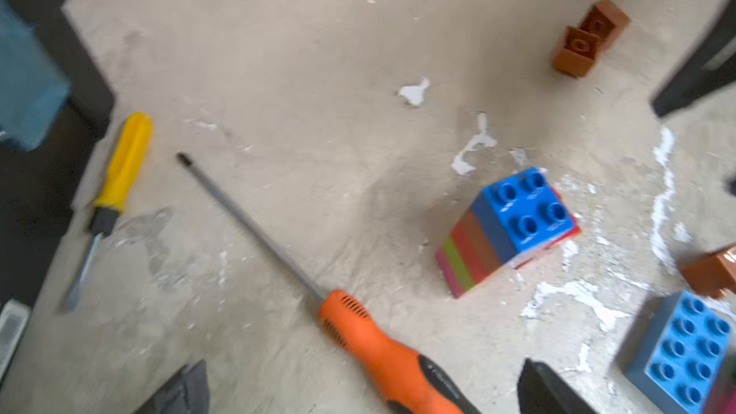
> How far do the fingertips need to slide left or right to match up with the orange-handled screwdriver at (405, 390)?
right: 0.8 inches
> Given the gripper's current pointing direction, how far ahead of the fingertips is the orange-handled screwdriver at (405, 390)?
~2.5 inches
